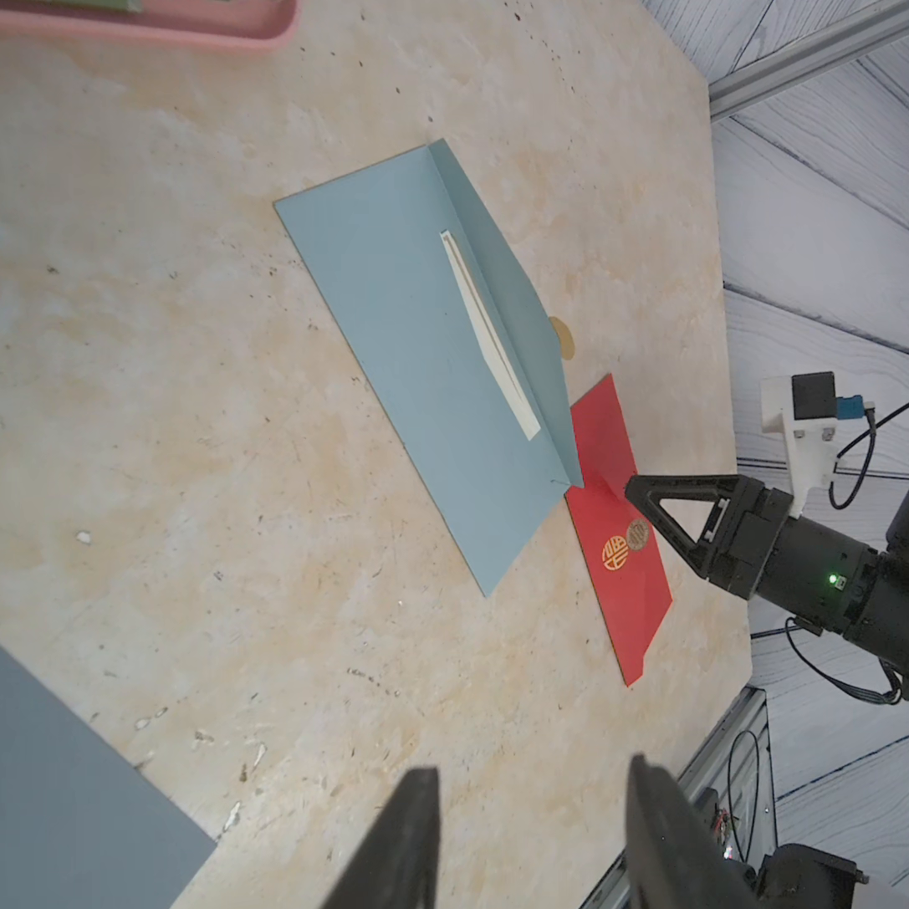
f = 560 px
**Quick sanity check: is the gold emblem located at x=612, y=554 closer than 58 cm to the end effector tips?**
Yes.

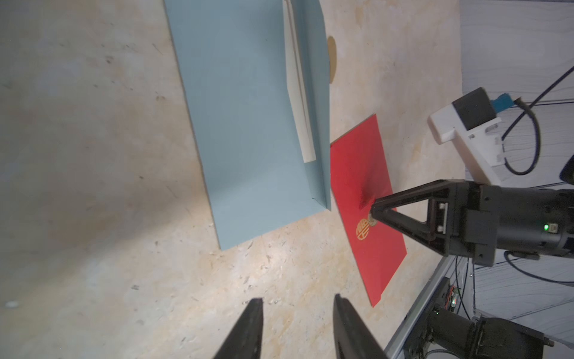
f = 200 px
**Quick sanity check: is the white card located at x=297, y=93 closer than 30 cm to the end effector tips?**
Yes.

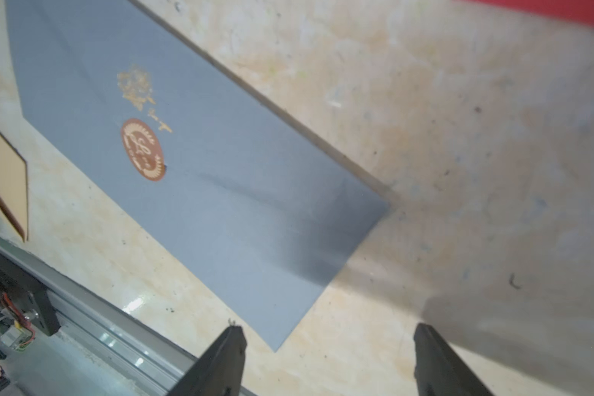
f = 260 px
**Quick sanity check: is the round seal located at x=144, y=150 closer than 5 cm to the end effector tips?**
No.

